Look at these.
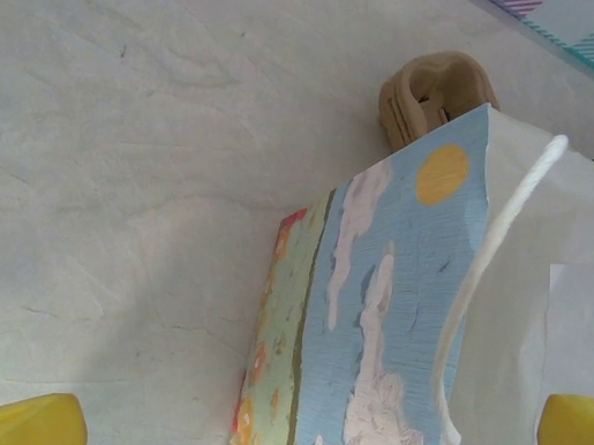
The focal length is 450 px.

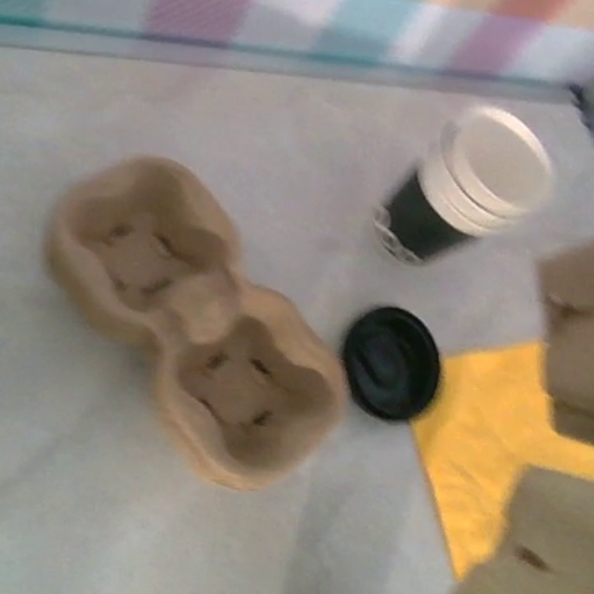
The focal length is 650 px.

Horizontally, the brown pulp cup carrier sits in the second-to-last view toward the right.
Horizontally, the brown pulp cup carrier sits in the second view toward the left.
